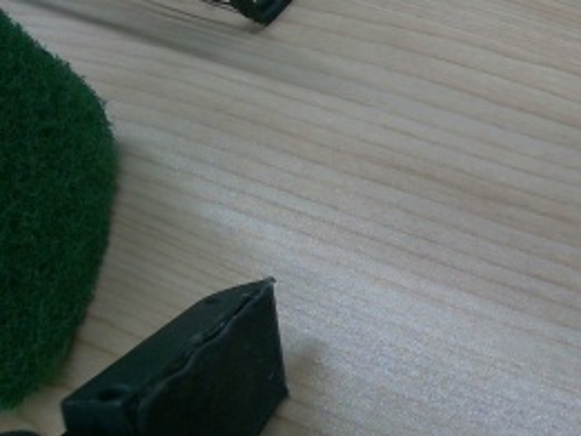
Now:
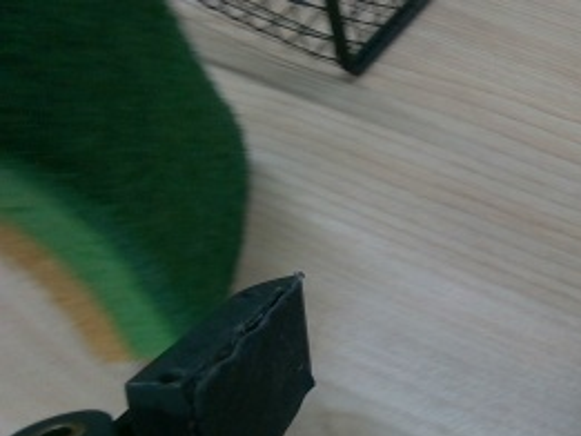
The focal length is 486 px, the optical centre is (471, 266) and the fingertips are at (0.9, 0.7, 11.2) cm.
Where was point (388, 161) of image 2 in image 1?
[301, 128]
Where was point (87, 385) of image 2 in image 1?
out of view
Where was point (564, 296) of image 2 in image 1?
[530, 295]
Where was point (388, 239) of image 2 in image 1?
[298, 231]
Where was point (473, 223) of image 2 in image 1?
[410, 203]
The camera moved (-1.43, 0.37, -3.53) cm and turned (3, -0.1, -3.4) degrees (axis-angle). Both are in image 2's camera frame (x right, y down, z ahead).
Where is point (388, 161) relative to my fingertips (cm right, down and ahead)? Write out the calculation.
Match in image 1: (301, 128)
Lens distortion: small
With the camera's turn undone = (301, 128) rotated by (-3, 0.1, 3.4) degrees = (312, 146)
Shift in x = 312 − 388 = -76 px
Pixels from centre = 312 − 471 = -159 px
Depth = (focal length × move right − pixels from centre × move ahead) ÷ shift = (486 × (-1.43) − (-159) × (-3.53)) ÷ (-76) = (-694.98 − 561.27) ÷ (-76) = -1256.25 ÷ (-76) = 16.5 cm
Right of the camera = (x − centre x) × depth ÷ focal length = (388 − 471) × 16.5 ÷ 486 = -2.8 cm
Down from the camera = (y − centre y) × depth ÷ focal length = (161 − 266) × 16.5 ÷ 486 = -3.6 cm
From the fingertips = (right, down, depth) − fingertips = (-2.8, -3.6, 16.5) − (0.9, 0.7, 11.2) = (-3.7, -4.3, 5.3) cm
If I closed now, would that point be between the fingertips? no
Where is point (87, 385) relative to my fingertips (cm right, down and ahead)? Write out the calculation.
Match in image 1: out of view, so can't triangulate
Depth by eye ≈ 12.4 cm
Right of the camera = (x − centre x) × depth ÷ focal length = (87 − 471) × 12.4 ÷ 486 = -9.8 cm
Down from the camera = (y − centre y) × depth ÷ focal length = (385 − 266) × 12.4 ÷ 486 = 3.0 cm
From the fingertips = (right, down, depth) − fingertips = (-9.8, 3.0, 12.4) − (0.9, 0.7, 11.2) = (-10.7, 2.3, 1.2) cm
If I closed now, would that point be between the fingertips? no
